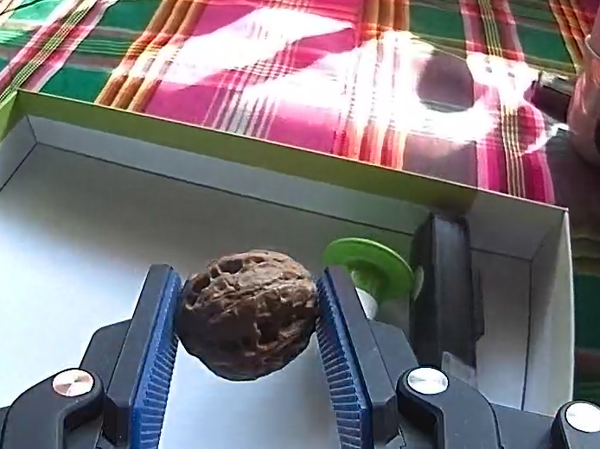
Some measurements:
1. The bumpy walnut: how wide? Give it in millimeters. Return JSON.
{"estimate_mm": 30}
